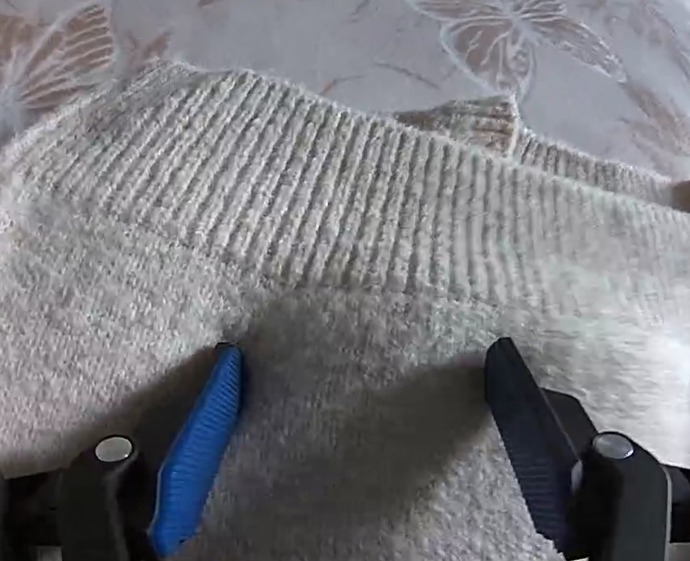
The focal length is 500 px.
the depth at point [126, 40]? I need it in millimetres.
About 178 mm
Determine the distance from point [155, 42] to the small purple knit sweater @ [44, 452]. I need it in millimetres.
There isn't a small purple knit sweater in this view.
